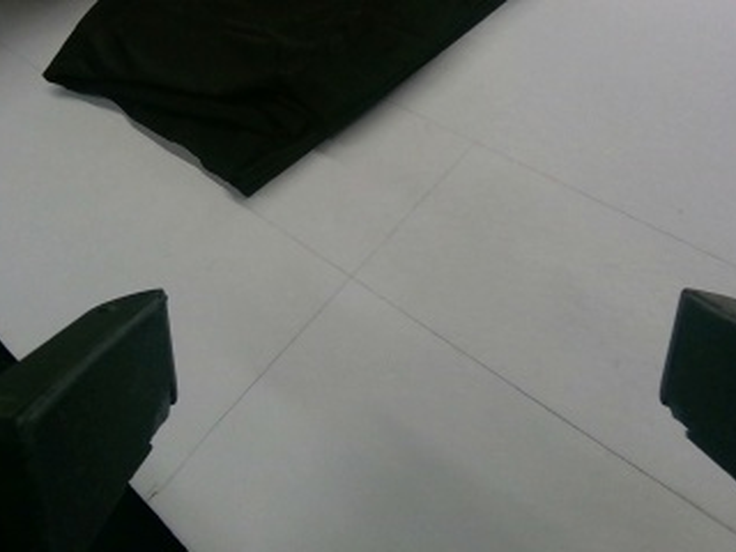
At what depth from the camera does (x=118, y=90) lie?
0.887ft

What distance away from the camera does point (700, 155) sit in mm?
227

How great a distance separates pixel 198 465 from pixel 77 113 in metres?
0.210

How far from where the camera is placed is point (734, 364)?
78 mm

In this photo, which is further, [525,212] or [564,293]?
[525,212]

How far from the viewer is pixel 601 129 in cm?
23.9

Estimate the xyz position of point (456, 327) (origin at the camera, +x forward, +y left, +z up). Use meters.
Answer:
(0.192, -0.034, -0.020)

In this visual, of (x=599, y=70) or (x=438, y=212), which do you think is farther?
(x=599, y=70)

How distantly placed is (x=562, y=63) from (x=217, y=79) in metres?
0.183

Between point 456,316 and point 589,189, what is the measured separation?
88 mm

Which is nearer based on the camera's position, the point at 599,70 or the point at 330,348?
the point at 330,348

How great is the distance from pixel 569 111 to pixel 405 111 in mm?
81

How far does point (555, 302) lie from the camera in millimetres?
195

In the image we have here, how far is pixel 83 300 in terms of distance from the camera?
8.26 inches

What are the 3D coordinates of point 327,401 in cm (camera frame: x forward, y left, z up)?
(18.1, 1.4, -4.5)

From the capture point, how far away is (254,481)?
16.8cm

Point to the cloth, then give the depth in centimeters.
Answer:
(263, 70), 25.8 centimeters

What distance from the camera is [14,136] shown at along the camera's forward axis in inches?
10.49
